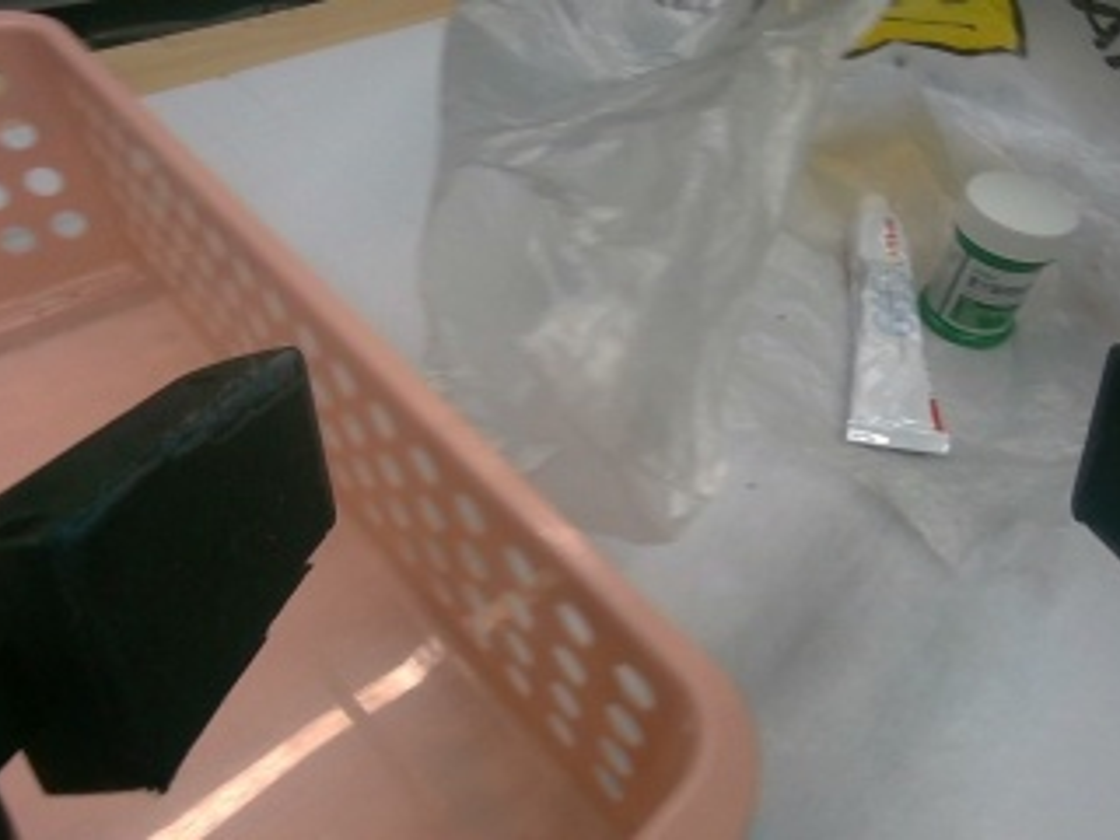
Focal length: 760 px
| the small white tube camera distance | 25.8cm |
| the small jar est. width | 3.2cm |
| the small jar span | 6.3cm |
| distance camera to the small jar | 26.2cm |
